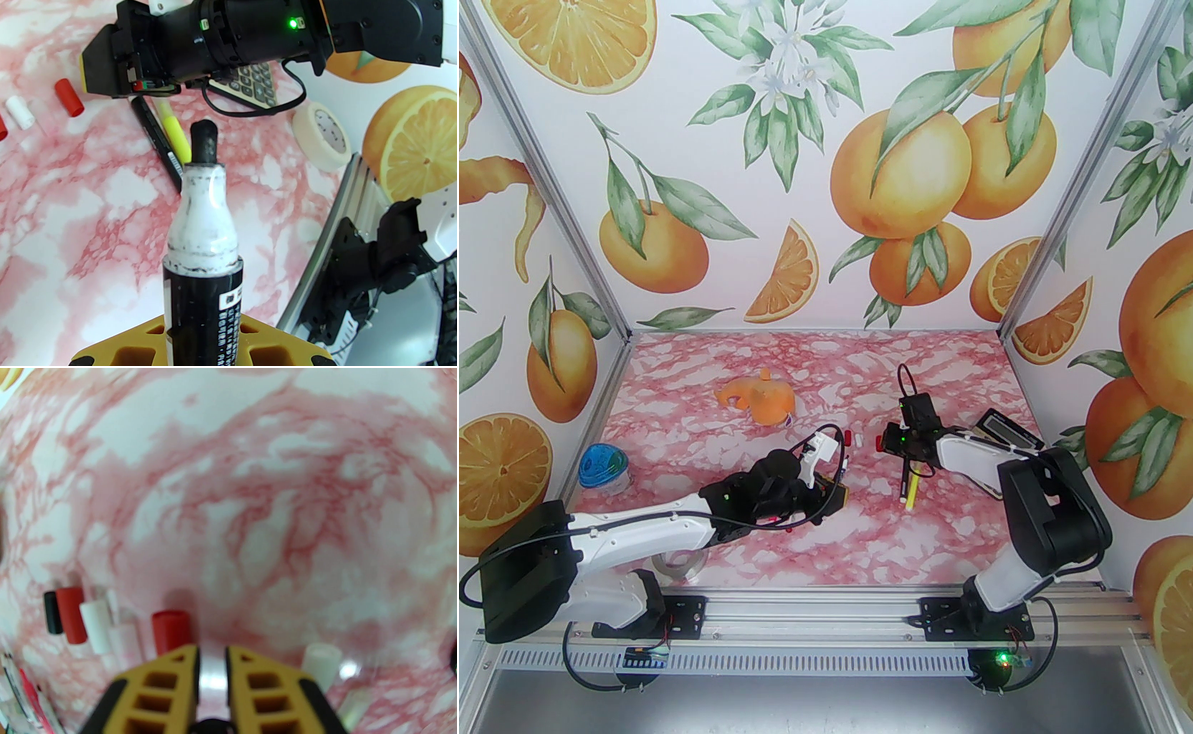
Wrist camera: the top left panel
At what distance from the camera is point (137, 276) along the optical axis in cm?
22.2

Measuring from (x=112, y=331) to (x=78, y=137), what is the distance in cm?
16.6

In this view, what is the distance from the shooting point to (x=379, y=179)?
1.979 feet

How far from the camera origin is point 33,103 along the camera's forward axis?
219mm

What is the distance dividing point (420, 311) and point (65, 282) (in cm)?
71.7

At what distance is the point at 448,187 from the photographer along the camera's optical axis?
0.24 metres

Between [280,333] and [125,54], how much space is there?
0.18m

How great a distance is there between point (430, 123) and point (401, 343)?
0.43m

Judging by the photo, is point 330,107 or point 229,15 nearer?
point 229,15

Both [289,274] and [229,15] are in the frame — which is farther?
[289,274]

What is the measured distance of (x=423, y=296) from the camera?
1.878 feet

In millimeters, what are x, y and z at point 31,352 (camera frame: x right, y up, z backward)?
(-133, -120, -145)

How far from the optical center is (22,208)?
0.606ft

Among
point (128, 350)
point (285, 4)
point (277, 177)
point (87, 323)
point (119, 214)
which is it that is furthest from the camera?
point (277, 177)

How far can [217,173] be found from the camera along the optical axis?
0.05m

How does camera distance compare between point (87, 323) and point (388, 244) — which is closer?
point (87, 323)

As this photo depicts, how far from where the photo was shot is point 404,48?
125 millimetres

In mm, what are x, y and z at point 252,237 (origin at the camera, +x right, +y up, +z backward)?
(25, -57, -313)

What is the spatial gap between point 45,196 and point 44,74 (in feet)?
0.43

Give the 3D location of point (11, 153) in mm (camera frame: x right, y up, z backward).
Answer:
(-175, 23, -193)

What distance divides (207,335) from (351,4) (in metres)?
0.15

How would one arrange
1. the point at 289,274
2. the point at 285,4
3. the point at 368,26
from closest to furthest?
1. the point at 368,26
2. the point at 285,4
3. the point at 289,274

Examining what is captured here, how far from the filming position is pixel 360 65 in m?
0.50
